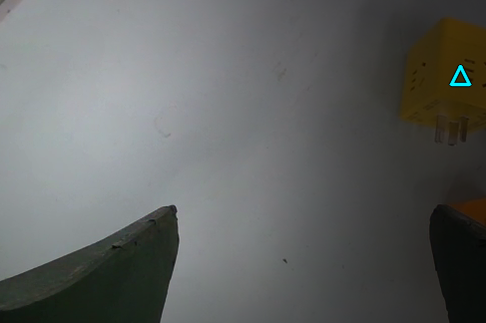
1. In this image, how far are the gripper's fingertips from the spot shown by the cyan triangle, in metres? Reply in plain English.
It's 0.184 metres.
